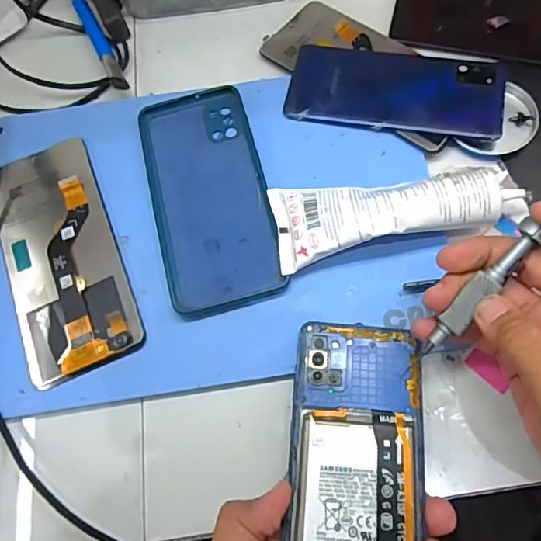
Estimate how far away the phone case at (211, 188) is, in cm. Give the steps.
Edges: (189, 94), (232, 307)
True size ≈ 15.0 cm
Apparent size = √((232 − 189)² + (307 − 94)²) = 217 px
Focal length ≈ 510 px
Depth = focal length × true size ÷ apparent size = 510 × 15.0 ÷ 217 = 35.3 cm
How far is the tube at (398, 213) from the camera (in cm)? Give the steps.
Edges: (278, 238), (527, 194)
True size ≈ 16.2 cm
Apparent size = √((527 − 278)² + (238 − 194)²) = 253 px
Depth = focal length × true size ÷ apparent size = 510 × 16.2 ÷ 253 = 32.7 cm
